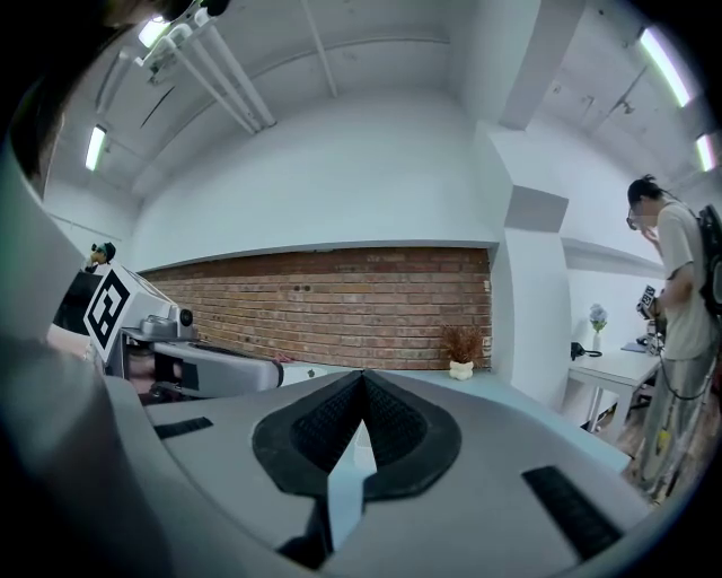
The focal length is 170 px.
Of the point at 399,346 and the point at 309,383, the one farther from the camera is the point at 399,346.
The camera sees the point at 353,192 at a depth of 0.897m.
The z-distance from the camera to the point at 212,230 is 1.048m.
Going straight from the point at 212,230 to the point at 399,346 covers 1.603m.
